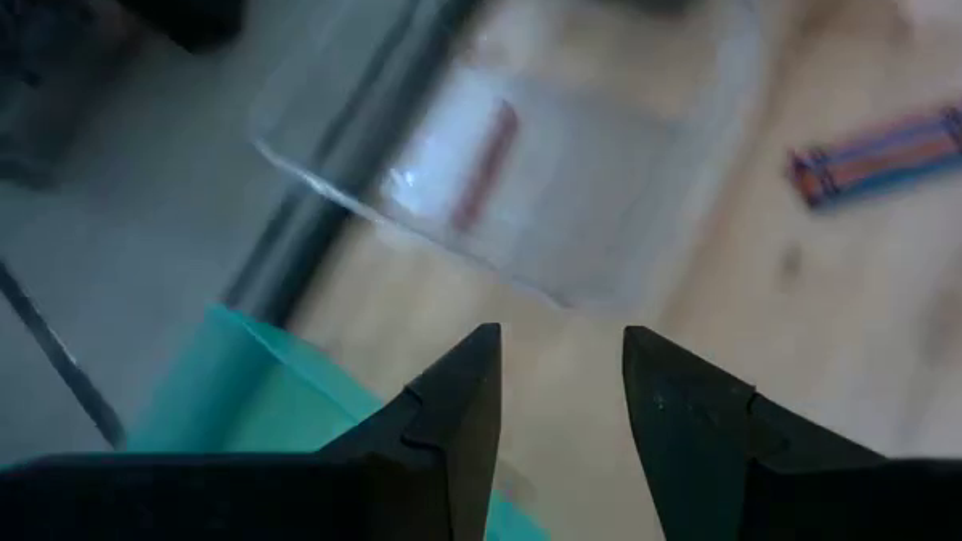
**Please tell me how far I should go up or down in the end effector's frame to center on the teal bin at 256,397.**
Go 15.7 cm down.

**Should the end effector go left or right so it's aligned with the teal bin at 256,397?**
Left, judging by the image.

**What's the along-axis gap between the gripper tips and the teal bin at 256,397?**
20.4 cm more.

